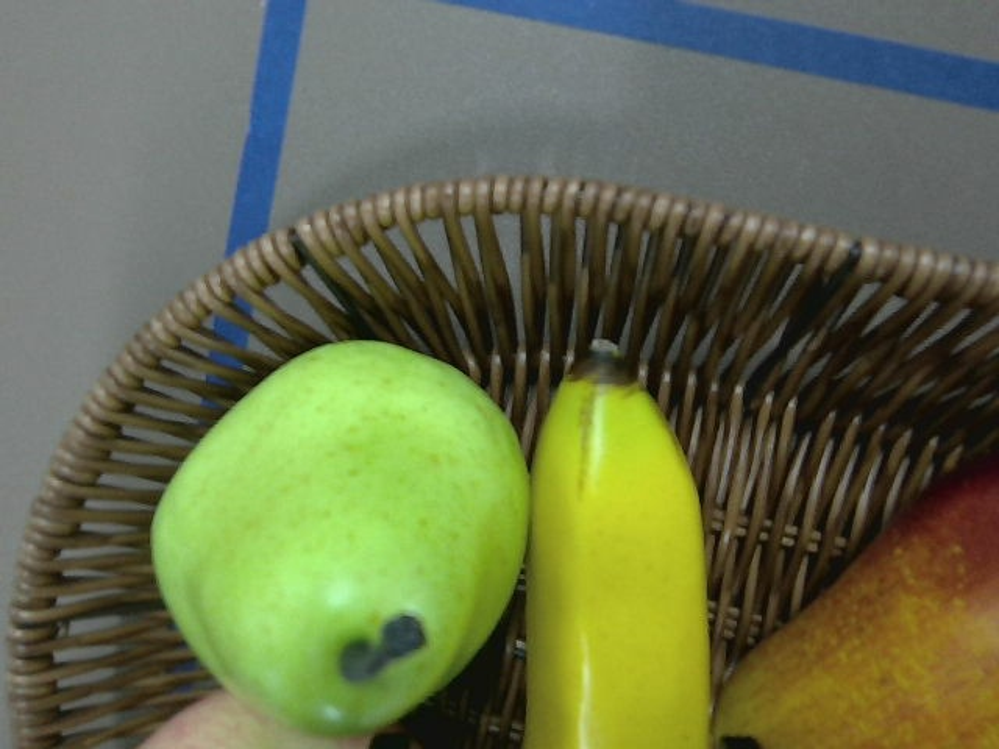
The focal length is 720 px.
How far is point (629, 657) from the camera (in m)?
0.138
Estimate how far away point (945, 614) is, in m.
0.125
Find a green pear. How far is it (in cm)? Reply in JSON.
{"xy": [344, 531], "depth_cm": 11.8}
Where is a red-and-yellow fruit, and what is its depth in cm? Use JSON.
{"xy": [874, 624], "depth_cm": 13.1}
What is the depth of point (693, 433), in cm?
17.1
